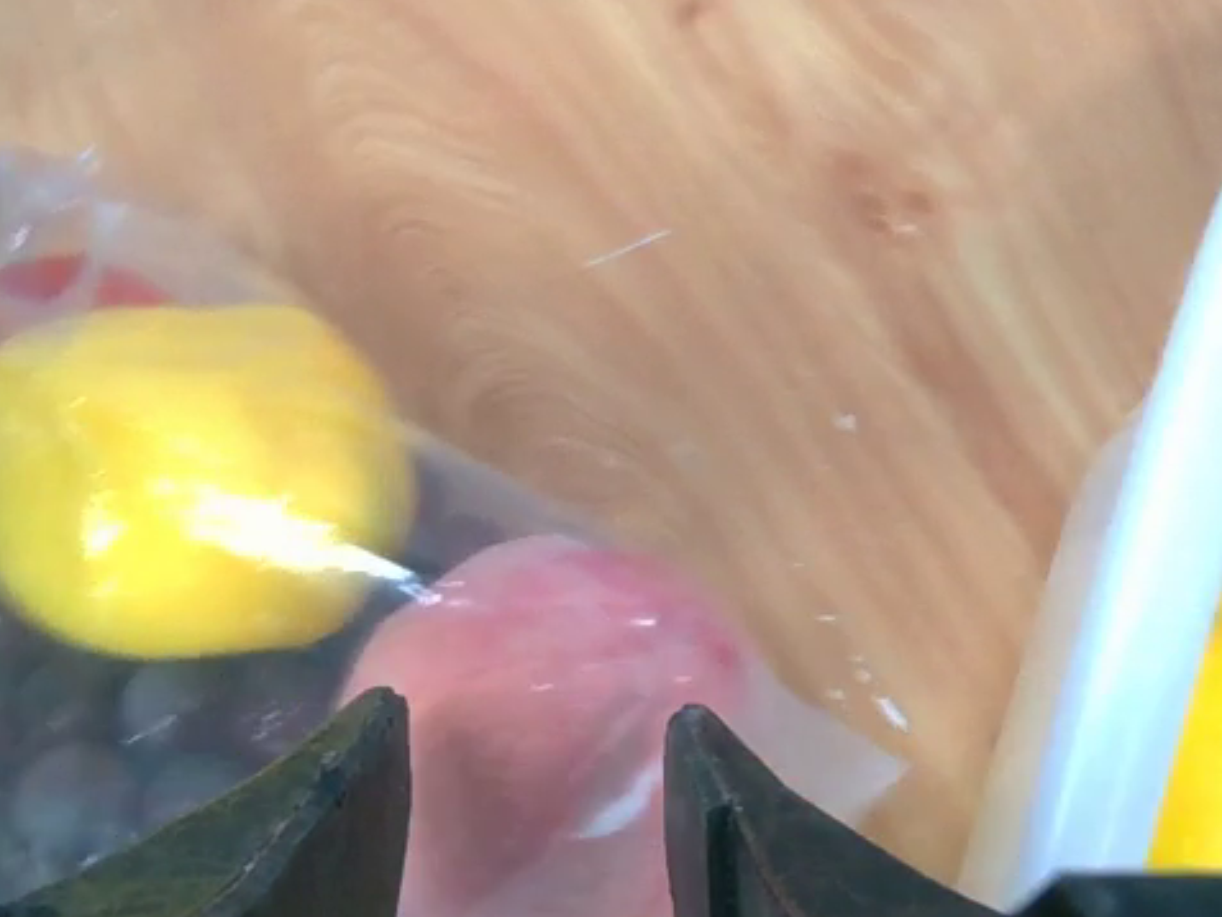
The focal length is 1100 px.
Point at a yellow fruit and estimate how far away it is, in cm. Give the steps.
Pixel: (185, 457)
Endpoints: (184, 307), (191, 653)
Apparent size = √((191 − 184)² + (653 − 307)²) = 346 px
Physical size ≈ 5.7 cm
Depth = focal length × physical size / apparent size = 1100 × 5.7 / 346 = 18.1 cm
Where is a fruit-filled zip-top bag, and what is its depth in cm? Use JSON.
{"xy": [131, 539], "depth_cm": 16.7}
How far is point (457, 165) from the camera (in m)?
0.286
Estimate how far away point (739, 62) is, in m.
0.280
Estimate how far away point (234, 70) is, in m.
0.298
